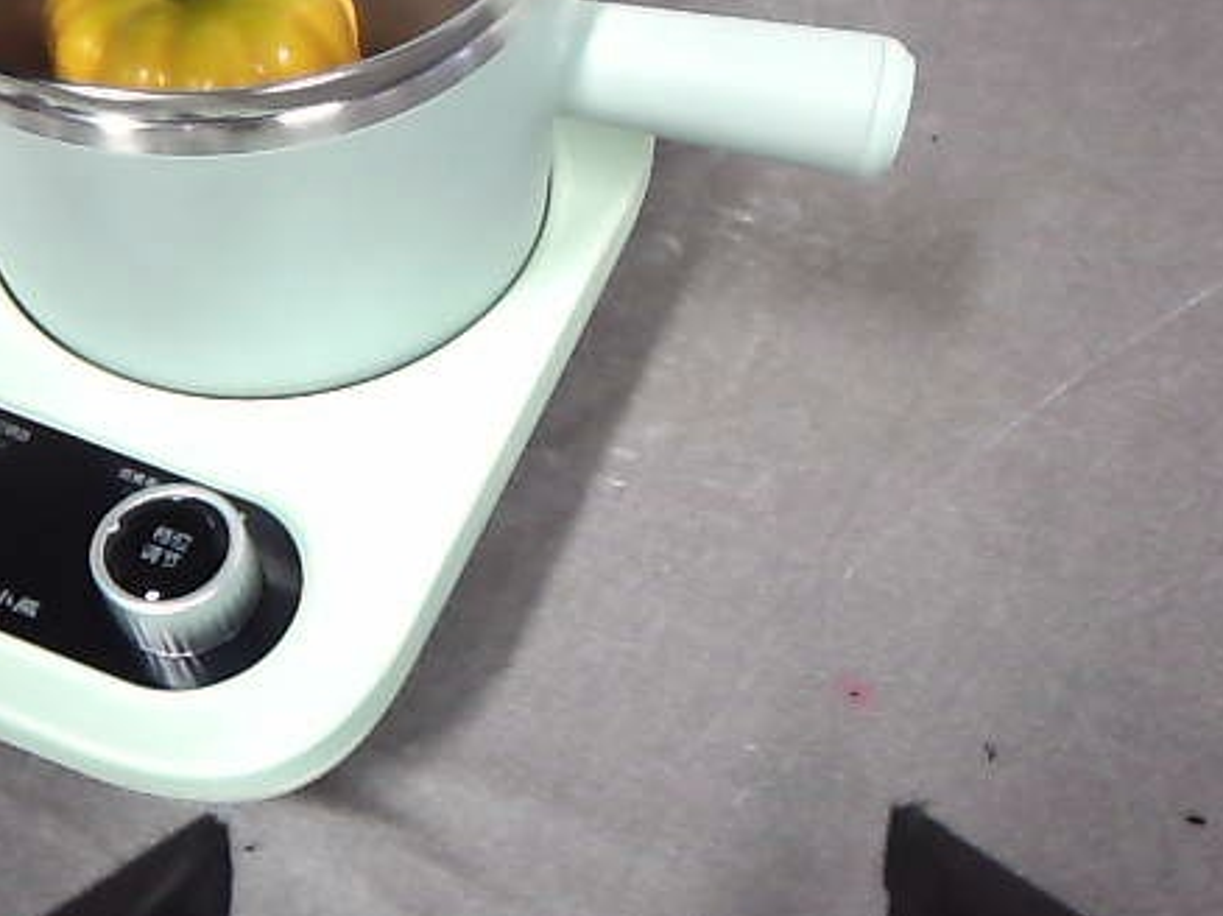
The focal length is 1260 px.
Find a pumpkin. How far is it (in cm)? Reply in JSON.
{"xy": [202, 4], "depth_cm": 31.1}
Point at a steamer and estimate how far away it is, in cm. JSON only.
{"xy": [283, 222], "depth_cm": 26.5}
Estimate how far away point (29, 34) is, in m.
0.314
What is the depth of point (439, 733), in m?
0.333
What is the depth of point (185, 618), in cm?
26.7
